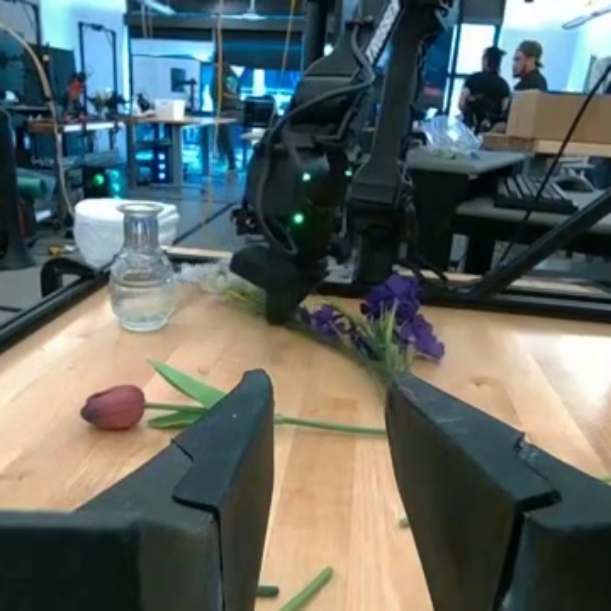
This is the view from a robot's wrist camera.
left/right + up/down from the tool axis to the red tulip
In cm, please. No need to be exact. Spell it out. Fourteen centimetres left / fifteen centimetres down.
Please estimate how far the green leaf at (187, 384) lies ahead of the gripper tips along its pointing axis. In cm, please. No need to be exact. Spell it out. Thirty-four centimetres.
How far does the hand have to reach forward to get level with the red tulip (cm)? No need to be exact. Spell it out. Twenty-six centimetres.
